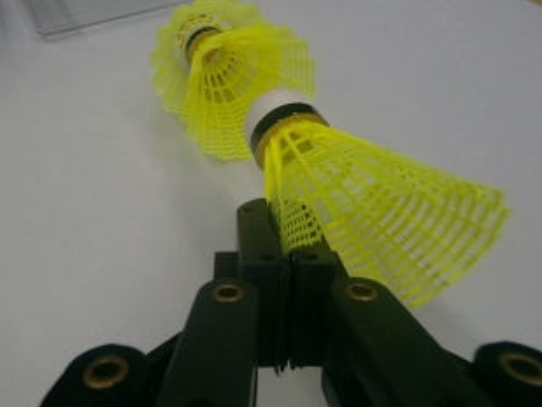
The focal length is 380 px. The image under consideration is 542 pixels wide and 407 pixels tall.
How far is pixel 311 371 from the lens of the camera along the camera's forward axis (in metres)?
0.137

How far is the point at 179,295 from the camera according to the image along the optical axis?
0.148 m

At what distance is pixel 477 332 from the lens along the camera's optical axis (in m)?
0.152

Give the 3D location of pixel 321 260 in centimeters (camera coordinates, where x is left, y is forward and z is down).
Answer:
(-1.0, 7.8, 1.2)

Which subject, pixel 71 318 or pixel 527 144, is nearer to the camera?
pixel 71 318

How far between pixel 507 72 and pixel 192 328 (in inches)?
11.12

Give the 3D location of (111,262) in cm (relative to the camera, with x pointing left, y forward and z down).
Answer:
(6.6, 15.3, 2.4)

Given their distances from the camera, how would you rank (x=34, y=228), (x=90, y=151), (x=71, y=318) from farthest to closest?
1. (x=90, y=151)
2. (x=34, y=228)
3. (x=71, y=318)

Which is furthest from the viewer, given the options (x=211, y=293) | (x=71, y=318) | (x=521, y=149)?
(x=521, y=149)

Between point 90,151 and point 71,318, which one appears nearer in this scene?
point 71,318

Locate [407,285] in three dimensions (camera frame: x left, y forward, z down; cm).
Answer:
(-4.5, 13.0, 2.7)

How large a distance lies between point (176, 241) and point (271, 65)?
0.102 meters

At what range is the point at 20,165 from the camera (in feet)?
0.583

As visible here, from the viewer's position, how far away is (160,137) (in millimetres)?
198

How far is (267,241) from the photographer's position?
8.5cm

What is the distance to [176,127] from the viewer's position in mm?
204

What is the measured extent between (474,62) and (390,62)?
58 millimetres

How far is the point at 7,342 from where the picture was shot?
0.426ft

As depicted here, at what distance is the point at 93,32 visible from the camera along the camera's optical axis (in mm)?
251

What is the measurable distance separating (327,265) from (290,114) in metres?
0.060

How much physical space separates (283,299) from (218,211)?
100mm

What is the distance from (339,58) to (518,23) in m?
0.156

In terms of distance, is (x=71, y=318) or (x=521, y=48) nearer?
(x=71, y=318)
